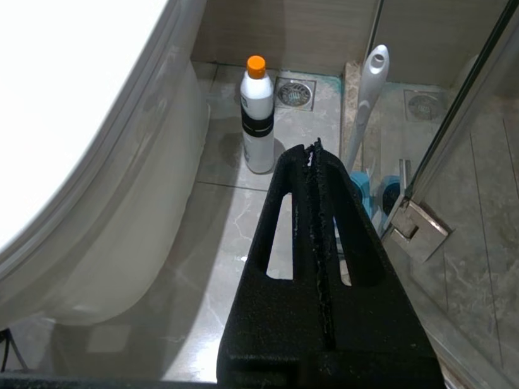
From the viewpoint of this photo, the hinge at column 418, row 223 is nineteen inches away.
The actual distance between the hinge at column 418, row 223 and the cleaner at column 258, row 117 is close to fifteen inches.
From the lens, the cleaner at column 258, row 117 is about thirty inches away.
